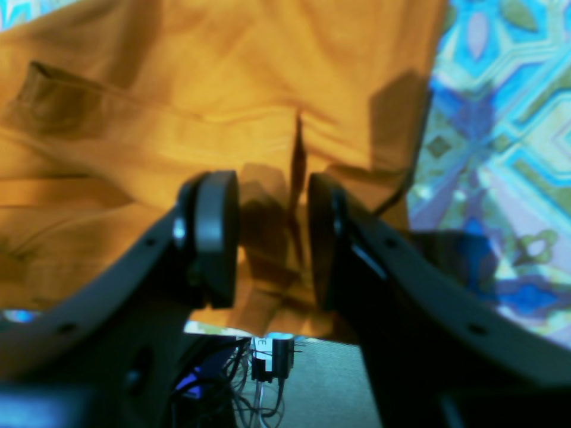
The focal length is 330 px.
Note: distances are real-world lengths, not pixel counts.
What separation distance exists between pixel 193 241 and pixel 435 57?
0.128 meters

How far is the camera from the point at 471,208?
145mm

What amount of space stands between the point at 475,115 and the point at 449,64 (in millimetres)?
24

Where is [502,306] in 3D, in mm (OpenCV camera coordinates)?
(93, 40, 146)

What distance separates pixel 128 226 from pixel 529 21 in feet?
0.613

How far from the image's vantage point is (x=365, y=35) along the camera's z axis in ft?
0.457

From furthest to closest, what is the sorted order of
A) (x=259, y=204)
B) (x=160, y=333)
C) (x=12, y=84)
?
(x=12, y=84), (x=259, y=204), (x=160, y=333)

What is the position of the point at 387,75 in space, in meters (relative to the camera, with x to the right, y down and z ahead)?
(0.042, -0.058, 0.140)

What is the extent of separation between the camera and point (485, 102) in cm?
14.1

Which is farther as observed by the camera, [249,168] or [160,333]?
[249,168]

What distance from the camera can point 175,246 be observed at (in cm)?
8.2

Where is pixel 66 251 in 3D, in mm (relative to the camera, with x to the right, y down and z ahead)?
(-96, 17, 137)

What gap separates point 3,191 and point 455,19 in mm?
241

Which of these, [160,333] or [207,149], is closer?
[160,333]

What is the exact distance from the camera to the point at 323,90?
0.140 meters

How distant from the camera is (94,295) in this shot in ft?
0.209

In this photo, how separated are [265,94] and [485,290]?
0.128 metres

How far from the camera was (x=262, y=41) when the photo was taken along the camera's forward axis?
14.2cm

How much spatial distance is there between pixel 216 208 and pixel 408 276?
0.153 ft

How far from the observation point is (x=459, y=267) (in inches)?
5.82

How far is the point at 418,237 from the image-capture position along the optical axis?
0.150m

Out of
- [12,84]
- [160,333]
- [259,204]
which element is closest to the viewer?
[160,333]
